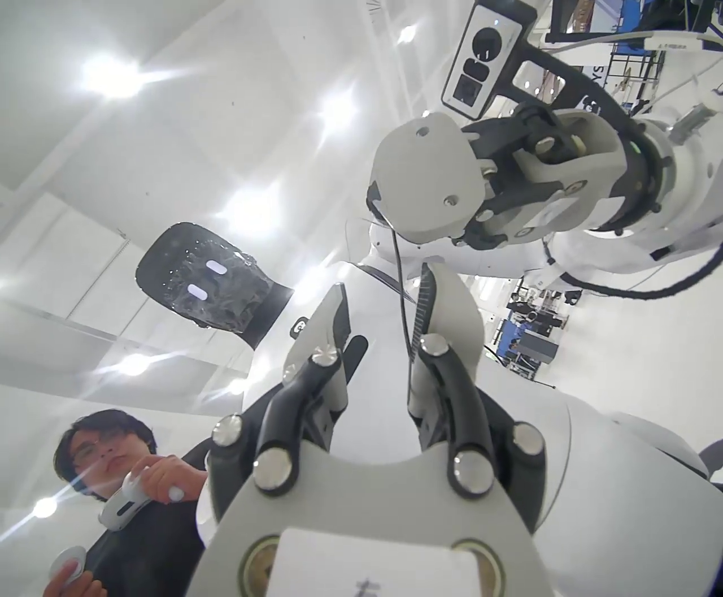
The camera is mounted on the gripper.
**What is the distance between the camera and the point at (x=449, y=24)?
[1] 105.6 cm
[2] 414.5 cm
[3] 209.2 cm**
2

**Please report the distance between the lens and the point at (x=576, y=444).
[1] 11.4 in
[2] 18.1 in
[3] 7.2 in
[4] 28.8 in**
1

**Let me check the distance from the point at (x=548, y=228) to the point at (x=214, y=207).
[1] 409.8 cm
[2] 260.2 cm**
1

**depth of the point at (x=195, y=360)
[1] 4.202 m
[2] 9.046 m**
1

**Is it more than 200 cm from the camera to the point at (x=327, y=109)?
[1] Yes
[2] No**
1

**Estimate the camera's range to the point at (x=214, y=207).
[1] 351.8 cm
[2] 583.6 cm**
1

